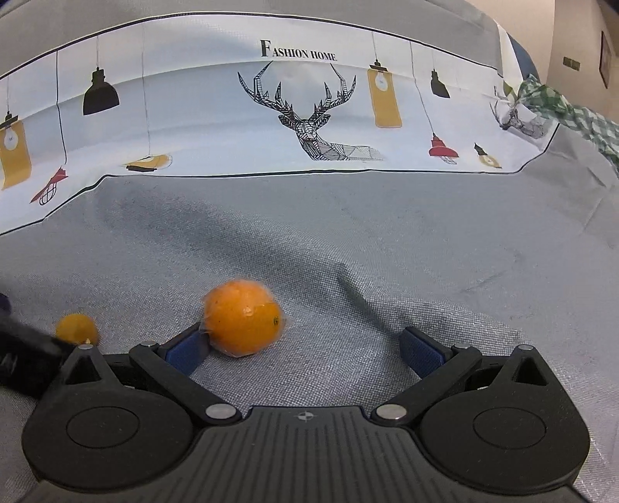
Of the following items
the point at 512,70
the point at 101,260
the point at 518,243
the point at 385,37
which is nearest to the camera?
the point at 101,260

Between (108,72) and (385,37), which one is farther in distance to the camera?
(385,37)

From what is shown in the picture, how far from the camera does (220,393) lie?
0.365 feet

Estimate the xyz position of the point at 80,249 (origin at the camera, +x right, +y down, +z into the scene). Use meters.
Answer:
(-0.172, -0.007, 0.170)

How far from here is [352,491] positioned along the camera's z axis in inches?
1.39

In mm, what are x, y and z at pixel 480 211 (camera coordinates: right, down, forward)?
(202, -56, 292)

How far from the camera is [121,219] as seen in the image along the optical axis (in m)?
0.196

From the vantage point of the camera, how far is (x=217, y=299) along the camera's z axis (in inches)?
4.57

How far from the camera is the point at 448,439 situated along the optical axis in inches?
1.75

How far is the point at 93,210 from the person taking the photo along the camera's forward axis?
0.200 m

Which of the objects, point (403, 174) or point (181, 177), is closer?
point (181, 177)

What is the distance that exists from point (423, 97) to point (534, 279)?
41.5 cm

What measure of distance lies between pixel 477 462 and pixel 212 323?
0.105 m

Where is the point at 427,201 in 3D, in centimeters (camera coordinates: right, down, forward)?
(13.0, -6.3, 29.1)

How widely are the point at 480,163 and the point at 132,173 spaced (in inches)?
22.23

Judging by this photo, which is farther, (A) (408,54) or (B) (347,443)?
(A) (408,54)

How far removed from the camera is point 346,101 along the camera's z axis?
399mm

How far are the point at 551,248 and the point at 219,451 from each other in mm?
358

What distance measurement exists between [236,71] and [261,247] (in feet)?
0.965

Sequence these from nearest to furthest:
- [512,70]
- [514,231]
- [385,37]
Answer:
[514,231], [385,37], [512,70]

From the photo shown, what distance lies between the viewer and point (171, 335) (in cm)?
13.3

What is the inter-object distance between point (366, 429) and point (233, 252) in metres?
0.144

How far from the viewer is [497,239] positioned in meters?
0.241
